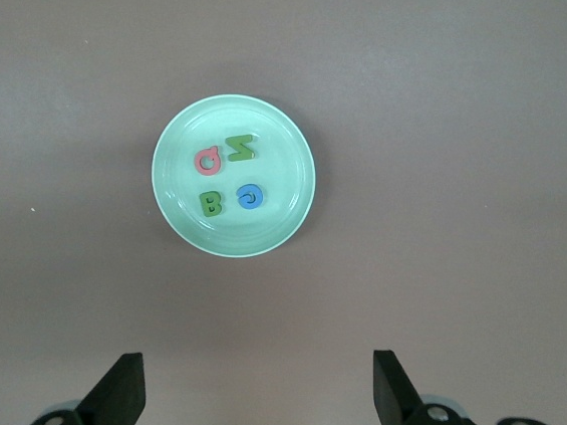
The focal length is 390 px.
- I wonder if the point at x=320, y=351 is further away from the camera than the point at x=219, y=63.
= yes
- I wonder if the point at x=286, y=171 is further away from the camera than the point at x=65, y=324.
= no
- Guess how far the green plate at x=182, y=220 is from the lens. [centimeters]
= 49.3
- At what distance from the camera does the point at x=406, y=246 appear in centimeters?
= 50.2
